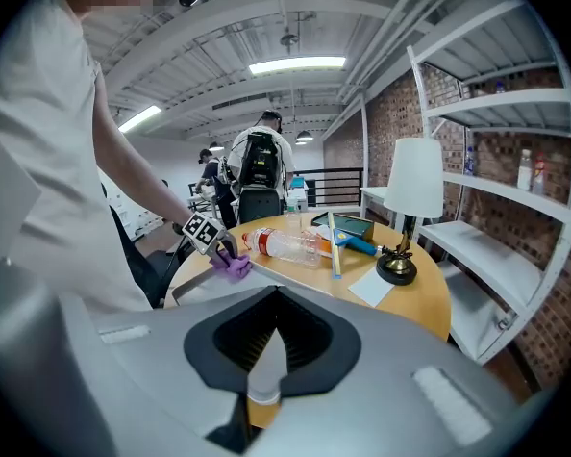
Relative to the camera, the desk lamp at (x=412, y=215) sits at a depth of 27 cm.
The distance between the camera and pixel (x=338, y=139) comes out to 362 cm.
Measured from the camera, the farther of the cloth at (x=233, y=267) and the paper sheet at (x=376, y=287) is the cloth.
